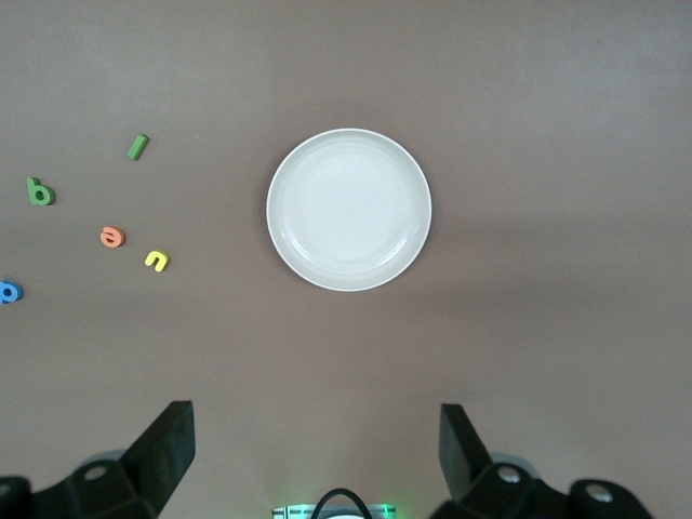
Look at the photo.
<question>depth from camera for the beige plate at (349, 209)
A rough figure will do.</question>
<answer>52 cm</answer>
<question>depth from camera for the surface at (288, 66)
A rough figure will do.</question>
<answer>47 cm</answer>
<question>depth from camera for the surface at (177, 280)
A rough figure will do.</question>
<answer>54 cm</answer>
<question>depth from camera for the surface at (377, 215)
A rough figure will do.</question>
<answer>52 cm</answer>
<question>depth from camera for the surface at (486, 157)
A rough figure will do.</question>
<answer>51 cm</answer>
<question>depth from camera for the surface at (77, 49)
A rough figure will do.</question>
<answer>46 cm</answer>
